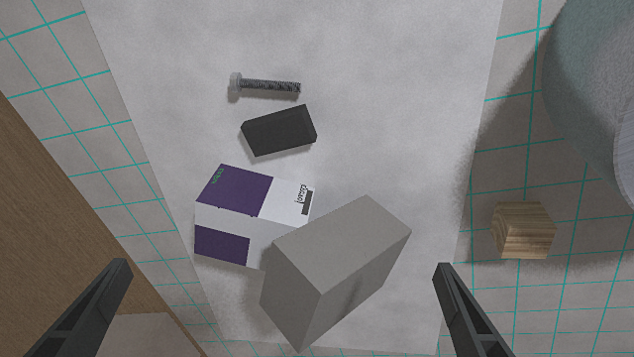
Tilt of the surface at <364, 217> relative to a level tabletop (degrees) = 90
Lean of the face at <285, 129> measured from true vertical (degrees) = 90
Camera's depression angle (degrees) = 55
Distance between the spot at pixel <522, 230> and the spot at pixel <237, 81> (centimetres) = 19
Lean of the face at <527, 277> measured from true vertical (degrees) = 90
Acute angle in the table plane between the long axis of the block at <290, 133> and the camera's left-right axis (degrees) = 19
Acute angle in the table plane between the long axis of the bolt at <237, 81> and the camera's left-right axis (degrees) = 2
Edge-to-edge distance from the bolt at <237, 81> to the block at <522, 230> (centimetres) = 15
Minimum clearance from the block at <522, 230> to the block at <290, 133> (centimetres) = 13
